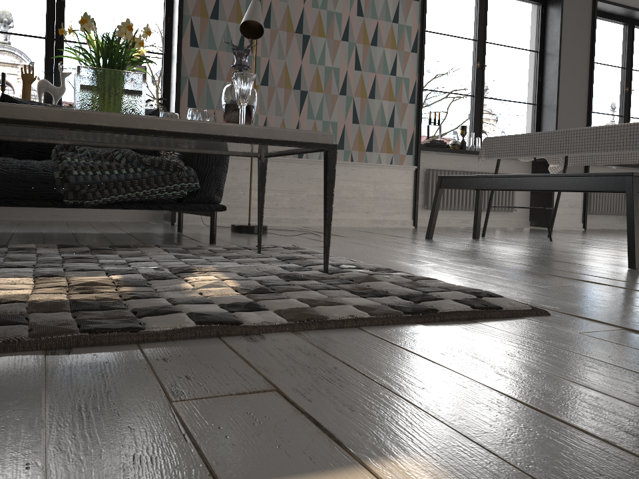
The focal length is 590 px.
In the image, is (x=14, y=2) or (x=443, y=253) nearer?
(x=443, y=253)

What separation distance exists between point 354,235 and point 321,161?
3.67 feet

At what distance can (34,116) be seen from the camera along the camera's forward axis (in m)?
1.61

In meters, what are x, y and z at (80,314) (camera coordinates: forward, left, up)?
(1.26, 0.51, -0.16)

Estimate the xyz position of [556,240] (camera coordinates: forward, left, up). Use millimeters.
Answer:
(4650, -1870, -7)

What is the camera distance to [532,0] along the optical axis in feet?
20.8

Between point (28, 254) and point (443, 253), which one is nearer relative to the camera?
point (28, 254)

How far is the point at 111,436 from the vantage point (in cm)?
71

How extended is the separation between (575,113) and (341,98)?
2947 millimetres

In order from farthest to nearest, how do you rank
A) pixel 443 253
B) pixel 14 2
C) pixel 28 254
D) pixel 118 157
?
pixel 14 2 → pixel 443 253 → pixel 118 157 → pixel 28 254

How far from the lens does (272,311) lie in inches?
54.7

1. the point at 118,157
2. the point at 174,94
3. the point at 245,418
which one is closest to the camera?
the point at 245,418

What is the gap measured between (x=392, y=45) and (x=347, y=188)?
1.42m

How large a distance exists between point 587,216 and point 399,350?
6.72 m

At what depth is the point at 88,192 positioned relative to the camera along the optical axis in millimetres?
2786

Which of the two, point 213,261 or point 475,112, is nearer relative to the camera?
point 213,261

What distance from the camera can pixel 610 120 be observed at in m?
50.5

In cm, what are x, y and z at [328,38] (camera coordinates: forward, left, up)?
(515, -8, 179)

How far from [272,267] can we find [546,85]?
540cm

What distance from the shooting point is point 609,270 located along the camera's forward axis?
267 cm

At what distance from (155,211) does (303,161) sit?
133 centimetres

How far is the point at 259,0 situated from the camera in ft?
12.9

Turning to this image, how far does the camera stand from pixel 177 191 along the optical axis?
2984 mm
